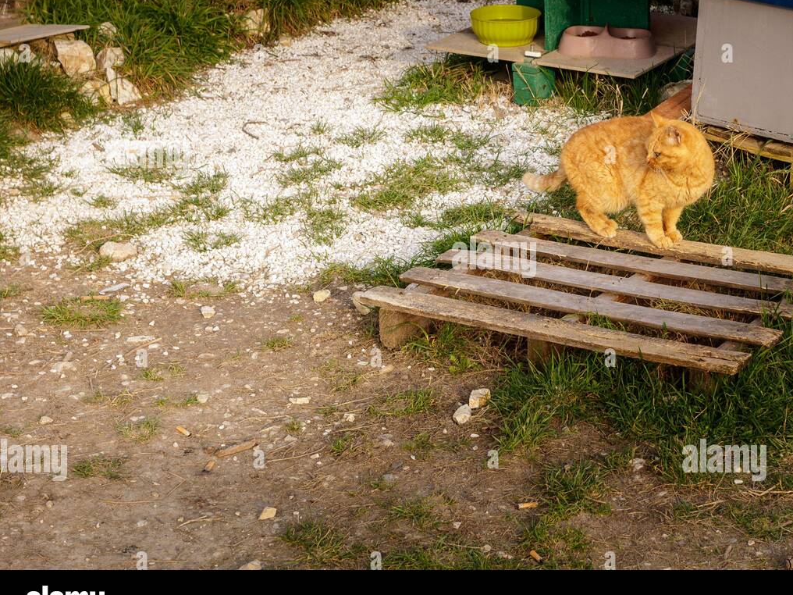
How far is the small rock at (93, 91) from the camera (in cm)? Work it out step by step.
Edges: (80, 91), (110, 91)
Actual size ≈ 21.2 cm
Apparent size = 110 − 80 = 30 px
Focal length ≈ 1060 px
Depth = focal length × actual size ÷ apparent size = 1060 × 21.2 ÷ 30 = 749.1 cm
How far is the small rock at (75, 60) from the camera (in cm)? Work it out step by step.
Edges: (56, 57), (95, 57)
Actual size ≈ 27.3 cm
Apparent size = 95 − 56 = 39 px
Depth = focal length × actual size ÷ apparent size = 1060 × 27.3 ÷ 39 = 742.0 cm
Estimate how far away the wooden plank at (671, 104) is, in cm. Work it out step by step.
Edges: (649, 115), (691, 84)
Actual size ≈ 31.2 cm
Apparent size = √((691 − 649)² + (115 − 84)²) = 52 px
Depth = focal length × actual size ÷ apparent size = 1060 × 31.2 ÷ 52 = 636.0 cm
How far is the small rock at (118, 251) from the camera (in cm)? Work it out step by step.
Edges: (98, 250), (137, 253)
Actual size ≈ 21.7 cm
Apparent size = √((137 − 98)² + (253 − 250)²) = 39 px
Depth = focal length × actual size ÷ apparent size = 1060 × 21.7 ÷ 39 = 589.8 cm
